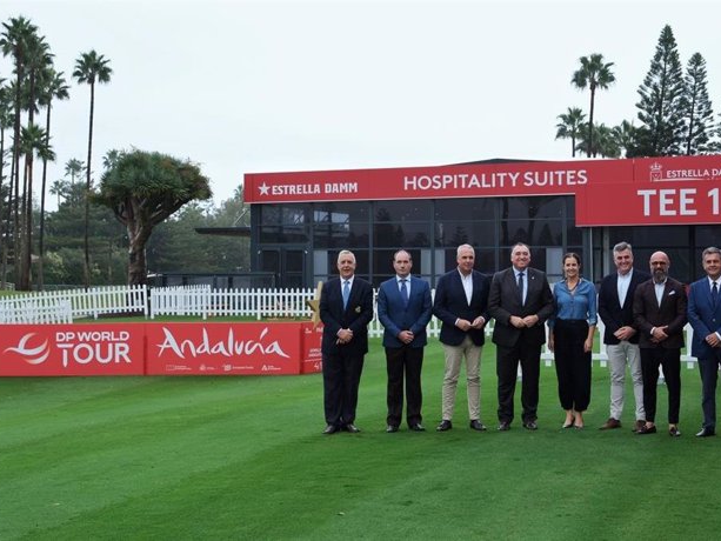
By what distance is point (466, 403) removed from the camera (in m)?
13.1

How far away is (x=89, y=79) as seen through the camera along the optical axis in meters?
66.9

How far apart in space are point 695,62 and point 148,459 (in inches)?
2631

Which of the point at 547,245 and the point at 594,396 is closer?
the point at 594,396

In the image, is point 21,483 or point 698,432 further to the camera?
point 698,432

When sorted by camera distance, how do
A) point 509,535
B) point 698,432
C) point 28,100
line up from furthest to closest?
point 28,100 > point 698,432 > point 509,535

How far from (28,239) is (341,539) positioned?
57.6 meters

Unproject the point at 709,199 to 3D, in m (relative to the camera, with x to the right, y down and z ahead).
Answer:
(8.29, -1.69, 25.92)

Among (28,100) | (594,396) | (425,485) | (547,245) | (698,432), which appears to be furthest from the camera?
(28,100)

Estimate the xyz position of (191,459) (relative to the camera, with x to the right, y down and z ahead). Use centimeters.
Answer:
(-150, 167, 969)

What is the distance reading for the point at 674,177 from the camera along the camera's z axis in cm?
3620

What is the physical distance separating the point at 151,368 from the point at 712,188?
1460 centimetres

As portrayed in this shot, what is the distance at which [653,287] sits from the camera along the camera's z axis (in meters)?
10.7

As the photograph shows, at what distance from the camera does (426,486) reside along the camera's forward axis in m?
8.22

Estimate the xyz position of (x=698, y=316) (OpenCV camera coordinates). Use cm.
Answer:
(323, 45, 1047)

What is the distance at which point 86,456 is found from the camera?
33.3 ft

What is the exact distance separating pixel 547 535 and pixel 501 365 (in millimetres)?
4459

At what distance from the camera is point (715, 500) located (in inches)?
299

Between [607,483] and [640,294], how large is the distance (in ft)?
9.72

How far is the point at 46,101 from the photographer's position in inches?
2856

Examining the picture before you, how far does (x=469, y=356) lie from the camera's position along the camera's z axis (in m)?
11.2

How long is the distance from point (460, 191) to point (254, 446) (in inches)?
1121

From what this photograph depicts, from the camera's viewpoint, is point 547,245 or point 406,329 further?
point 547,245
